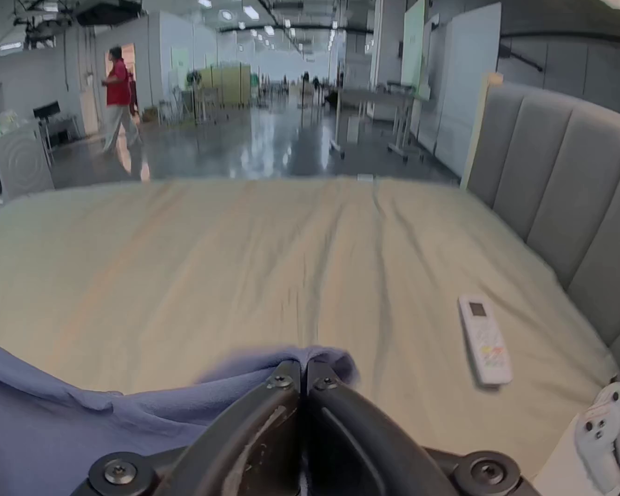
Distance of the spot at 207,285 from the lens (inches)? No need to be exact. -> 15 inches.
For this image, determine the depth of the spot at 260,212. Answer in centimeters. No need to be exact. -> 56 centimeters, roughly.
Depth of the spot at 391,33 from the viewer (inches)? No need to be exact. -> It's roughly 153 inches from the lens.
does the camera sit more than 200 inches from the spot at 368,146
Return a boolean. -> False
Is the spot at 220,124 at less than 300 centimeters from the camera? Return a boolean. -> False
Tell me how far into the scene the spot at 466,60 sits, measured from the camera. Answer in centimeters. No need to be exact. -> Roughly 190 centimeters from the viewpoint.
